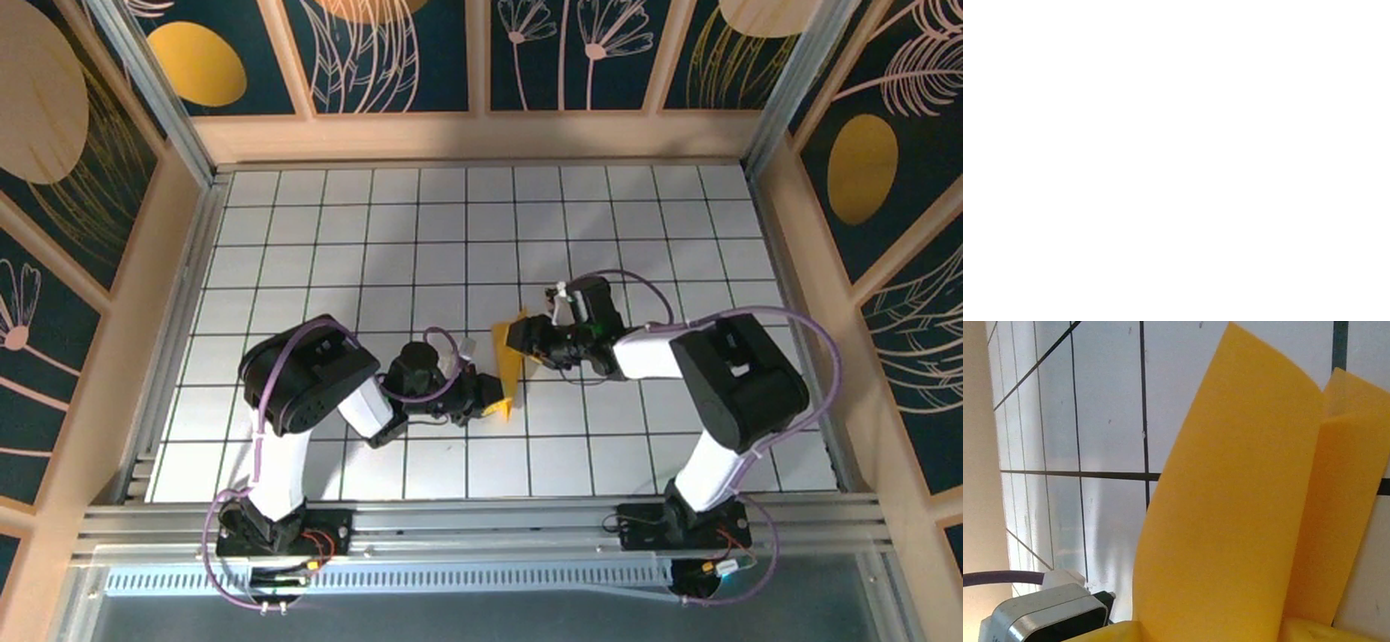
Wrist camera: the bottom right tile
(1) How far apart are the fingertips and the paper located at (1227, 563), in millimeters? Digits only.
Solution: 26
